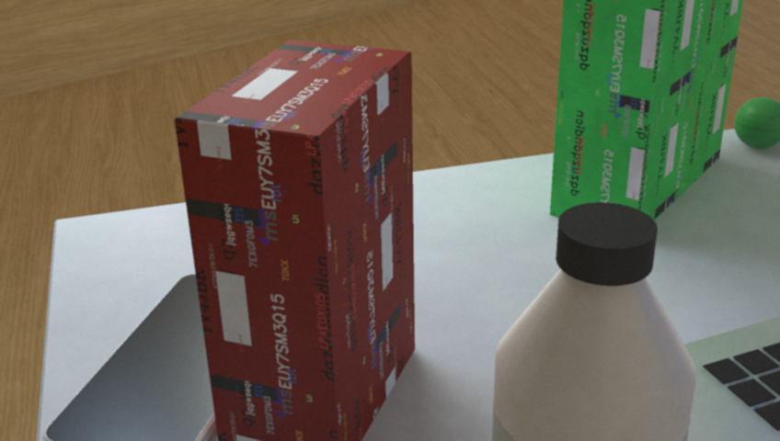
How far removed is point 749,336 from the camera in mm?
518

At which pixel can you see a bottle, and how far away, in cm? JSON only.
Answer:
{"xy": [595, 343], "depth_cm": 29.6}

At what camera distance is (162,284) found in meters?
0.601

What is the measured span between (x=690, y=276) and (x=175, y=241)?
33.3 centimetres

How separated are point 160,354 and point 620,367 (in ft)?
0.982

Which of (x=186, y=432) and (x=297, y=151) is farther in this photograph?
(x=186, y=432)

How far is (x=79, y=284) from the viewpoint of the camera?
603 millimetres

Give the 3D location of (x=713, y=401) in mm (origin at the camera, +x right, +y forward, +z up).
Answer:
(157, 472, -88)

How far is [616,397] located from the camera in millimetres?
295

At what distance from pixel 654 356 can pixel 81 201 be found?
213.8cm

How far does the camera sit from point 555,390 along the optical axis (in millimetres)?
300

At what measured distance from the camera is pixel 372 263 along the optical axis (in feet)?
1.462

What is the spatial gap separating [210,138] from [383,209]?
0.097 meters

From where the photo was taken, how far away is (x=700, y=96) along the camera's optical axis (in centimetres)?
66.5

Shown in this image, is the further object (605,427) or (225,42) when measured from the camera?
(225,42)

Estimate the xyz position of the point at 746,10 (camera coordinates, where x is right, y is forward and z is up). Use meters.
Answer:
(1.294, 3.523, 0.763)

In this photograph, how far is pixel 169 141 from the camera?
257.8 cm

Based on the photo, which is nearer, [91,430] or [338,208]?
[338,208]
